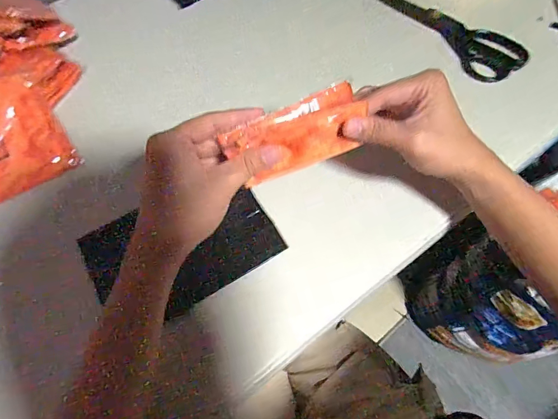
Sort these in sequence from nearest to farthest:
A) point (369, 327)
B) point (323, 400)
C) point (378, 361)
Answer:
point (323, 400) → point (378, 361) → point (369, 327)

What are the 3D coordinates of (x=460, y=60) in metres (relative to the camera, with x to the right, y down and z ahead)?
(0.245, -0.201, 0.487)

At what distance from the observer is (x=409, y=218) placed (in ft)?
1.291

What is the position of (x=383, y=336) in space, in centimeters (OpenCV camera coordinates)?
(30.4, 37.0, 105.6)

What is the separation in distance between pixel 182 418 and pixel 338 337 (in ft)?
0.742

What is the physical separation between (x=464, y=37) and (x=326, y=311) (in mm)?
396

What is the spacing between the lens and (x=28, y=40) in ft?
1.429

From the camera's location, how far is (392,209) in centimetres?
40.3

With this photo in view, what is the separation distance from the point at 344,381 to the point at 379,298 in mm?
674

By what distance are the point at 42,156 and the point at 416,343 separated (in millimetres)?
1012

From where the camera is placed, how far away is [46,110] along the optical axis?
0.418m

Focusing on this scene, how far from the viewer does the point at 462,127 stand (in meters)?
0.322

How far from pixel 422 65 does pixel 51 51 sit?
508mm

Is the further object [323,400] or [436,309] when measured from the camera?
[436,309]

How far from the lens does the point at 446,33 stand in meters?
0.494

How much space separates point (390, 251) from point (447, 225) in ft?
0.212

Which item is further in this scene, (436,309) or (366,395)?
(436,309)

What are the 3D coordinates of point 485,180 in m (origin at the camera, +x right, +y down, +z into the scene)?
(0.184, -0.026, 0.321)

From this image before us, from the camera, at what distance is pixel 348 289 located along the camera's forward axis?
16.08 inches

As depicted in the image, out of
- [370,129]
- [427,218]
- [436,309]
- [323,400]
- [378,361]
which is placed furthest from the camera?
[436,309]

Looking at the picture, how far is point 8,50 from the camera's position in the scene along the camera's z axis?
42.3 centimetres

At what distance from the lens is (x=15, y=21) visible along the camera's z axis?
42.8 centimetres
